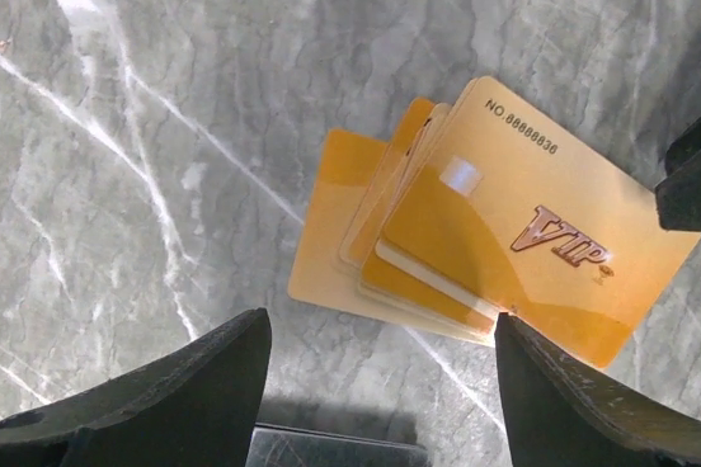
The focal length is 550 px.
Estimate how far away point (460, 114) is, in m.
0.154
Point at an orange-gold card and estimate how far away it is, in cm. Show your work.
Location: (522, 230)
Edge pixels: (480, 307), (594, 149)
Apparent size = √((594 − 480)² + (307 − 149)²) = 195 px
Actual size ≈ 5.8 cm
Distance from the camera = focal length × actual size ÷ apparent size = 550 × 5.8 ÷ 195 = 16.4 cm
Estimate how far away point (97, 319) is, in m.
0.167
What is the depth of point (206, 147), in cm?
16.0
